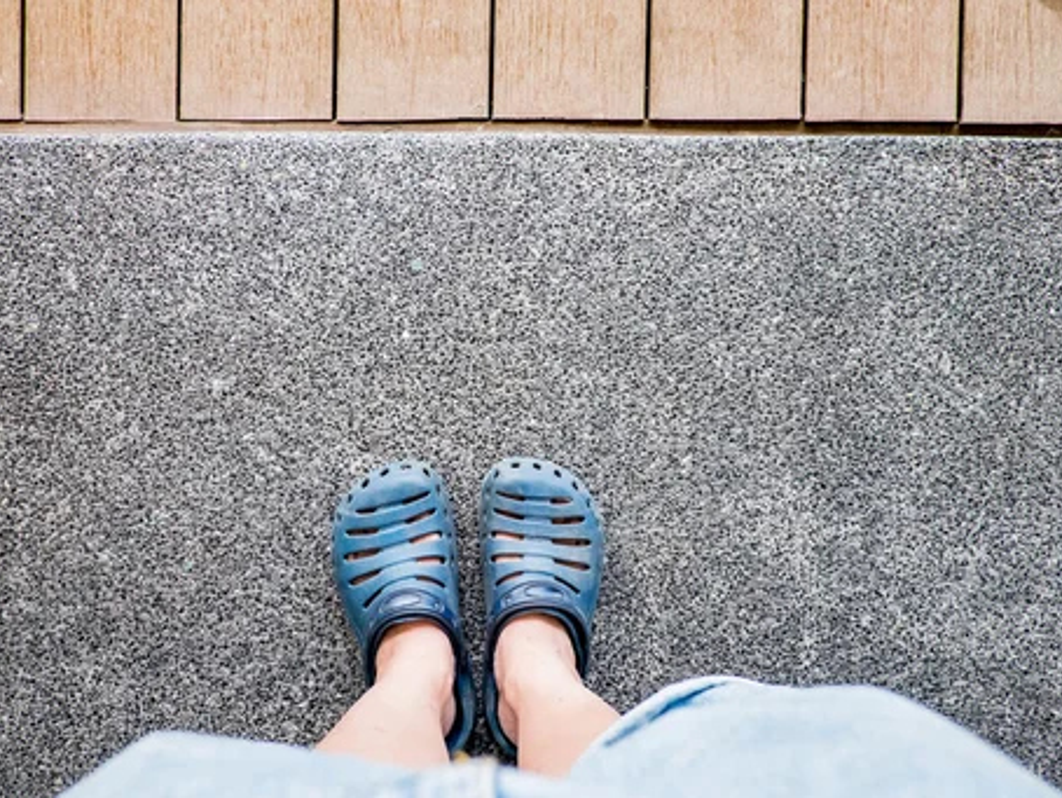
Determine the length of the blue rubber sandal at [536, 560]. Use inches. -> I'd put the blue rubber sandal at [536, 560] at 9.8 inches.
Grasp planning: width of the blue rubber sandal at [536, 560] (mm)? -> Approximately 101 millimeters.
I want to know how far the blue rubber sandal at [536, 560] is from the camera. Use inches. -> 37.5 inches, roughly.
